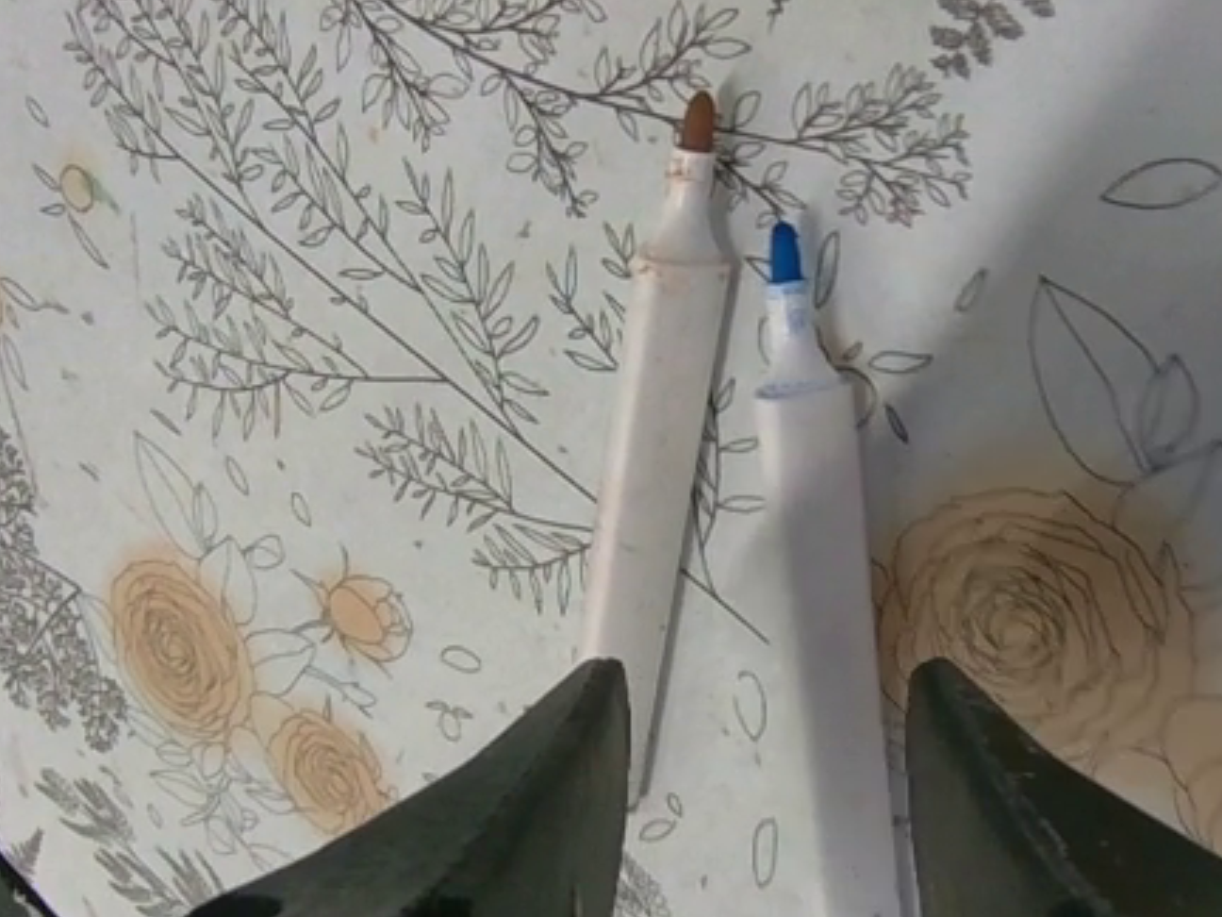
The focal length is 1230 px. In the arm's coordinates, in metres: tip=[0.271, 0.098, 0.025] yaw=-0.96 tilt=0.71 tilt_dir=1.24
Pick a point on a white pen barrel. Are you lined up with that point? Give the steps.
White pen barrel: pixel (830, 717)
Where the gripper would land if lowered vertically: (835, 624)
Offset right in the image ≈ 0.000 m
Offset up in the image ≈ -0.014 m
Image right, in the arm's axes = (cos(yaw), sin(yaw)) = (cos(-0.96), sin(-0.96)) = (0.574, -0.819)
Image up, in the arm's axes = (-sin(yaw), cos(yaw)) = (0.819, 0.574)
Move = offset right * image right + offset up * image up = 0.000 * (0.574, -0.819) + (-0.014) * (0.819, 0.574) = (-0.011, -0.008) m
Target = tip + move = (0.271, 0.098) + (-0.011, -0.008) = (0.260, 0.090) m
Distance to move = sqrt((-0.011)^2 + (-0.008)^2) = 0.014 m
Lined up (within 0.02 m)? 0.014 < 0.02, so yes
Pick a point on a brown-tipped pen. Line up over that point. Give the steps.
Brown-tipped pen: pixel (694, 140)
Where the gripper would land if lowered vertically: (835, 624)
Offset right in the image ≈ -0.016 m
Offset up in the image ≈ 0.064 m
Image right, in the arm's axes = (cos(yaw), sin(yaw)) = (cos(-0.96), sin(-0.96)) = (0.574, -0.819)
Image up, in the arm's axes = (-sin(yaw), cos(yaw)) = (0.819, 0.574)
Move = offset right * image right + offset up * image up = -0.016 * (0.574, -0.819) + 0.064 * (0.819, 0.574) = (0.043, 0.050) m
Target = tip + move = (0.271, 0.098) + (0.043, 0.050) = (0.314, 0.148) m
Distance to move = sqrt(0.043^2 + 0.050^2) = 0.066 m
Lined up already (within 0.02 m)? 0.066 >= 0.02, so no
